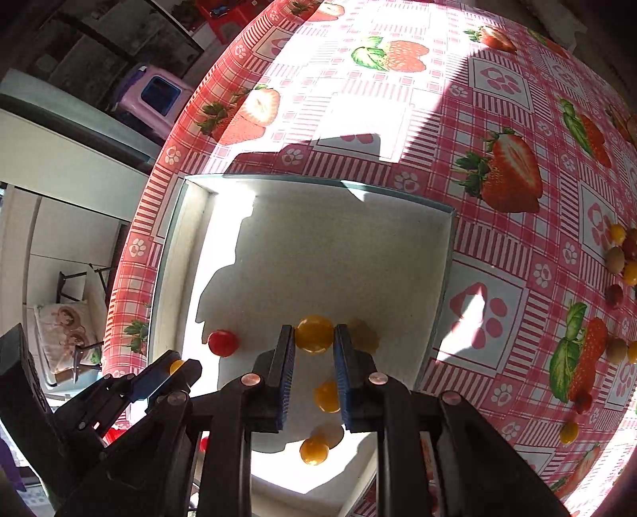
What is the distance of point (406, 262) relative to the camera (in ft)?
0.509

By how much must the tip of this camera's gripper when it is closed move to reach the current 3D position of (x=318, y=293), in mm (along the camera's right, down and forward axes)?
(3, -21, 42)

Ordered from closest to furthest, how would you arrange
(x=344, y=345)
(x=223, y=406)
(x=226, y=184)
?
(x=223, y=406) < (x=344, y=345) < (x=226, y=184)

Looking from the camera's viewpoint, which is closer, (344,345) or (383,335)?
(344,345)

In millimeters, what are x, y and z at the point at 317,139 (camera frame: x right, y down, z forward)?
(4, -114, 190)

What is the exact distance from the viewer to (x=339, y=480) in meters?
0.149

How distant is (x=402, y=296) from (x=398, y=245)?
34mm

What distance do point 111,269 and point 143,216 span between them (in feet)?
4.338

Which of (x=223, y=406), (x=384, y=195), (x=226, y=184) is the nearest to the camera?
(x=223, y=406)

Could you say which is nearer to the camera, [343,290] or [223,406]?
[223,406]

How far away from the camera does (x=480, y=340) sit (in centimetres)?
13.6

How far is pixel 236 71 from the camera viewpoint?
19.8 centimetres

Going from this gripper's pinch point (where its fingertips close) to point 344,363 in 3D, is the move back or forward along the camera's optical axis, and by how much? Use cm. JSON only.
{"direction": "back", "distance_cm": 4.0}

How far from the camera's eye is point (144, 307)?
0.210 m

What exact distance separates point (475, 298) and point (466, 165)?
10.2 centimetres

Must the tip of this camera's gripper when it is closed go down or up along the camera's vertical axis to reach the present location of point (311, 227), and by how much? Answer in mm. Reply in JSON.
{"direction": "up", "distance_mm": 69}

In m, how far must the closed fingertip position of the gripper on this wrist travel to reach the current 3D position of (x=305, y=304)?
0.046

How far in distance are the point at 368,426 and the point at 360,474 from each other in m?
0.142

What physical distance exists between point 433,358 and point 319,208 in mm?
134

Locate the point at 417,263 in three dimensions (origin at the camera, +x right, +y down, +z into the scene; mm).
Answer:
(70, -5, 152)

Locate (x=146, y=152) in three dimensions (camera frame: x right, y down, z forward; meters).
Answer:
(-0.883, -0.634, 0.972)

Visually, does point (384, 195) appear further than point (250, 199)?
No

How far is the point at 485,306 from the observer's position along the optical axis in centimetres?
13.7

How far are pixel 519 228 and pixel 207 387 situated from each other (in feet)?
0.964

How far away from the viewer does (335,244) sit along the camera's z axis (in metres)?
0.171

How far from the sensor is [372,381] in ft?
0.248

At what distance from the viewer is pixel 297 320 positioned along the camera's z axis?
17.3 centimetres
